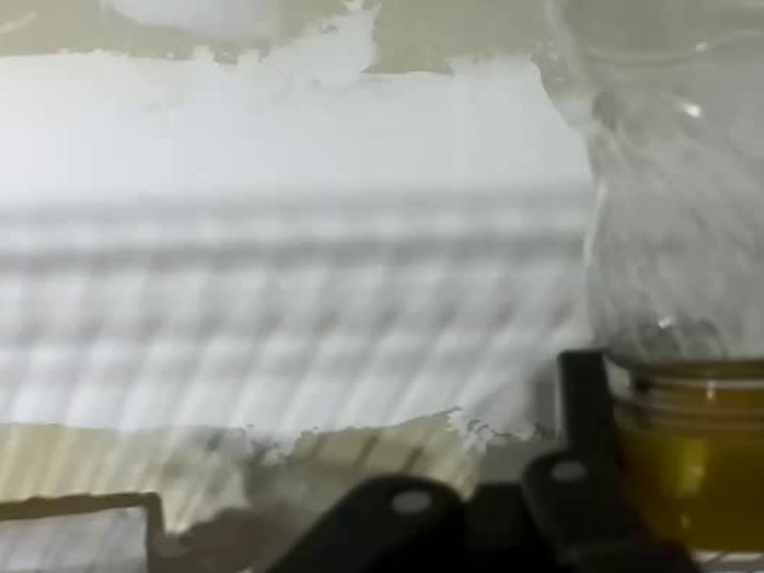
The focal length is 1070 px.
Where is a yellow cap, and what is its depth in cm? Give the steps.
Position in the image: (734, 482)
Edge pixels: (730, 553), (734, 361)
Span in pixels = √((734 − 730)² + (553 − 361)²) = 192 px
Physical span ≈ 2.7 cm
Distance from the camera = focal length × physical span / span in pixels = 1070 × 2.7 / 192 = 15.0 cm
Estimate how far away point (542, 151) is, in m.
0.612
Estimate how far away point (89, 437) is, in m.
0.598
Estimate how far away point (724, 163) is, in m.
0.154
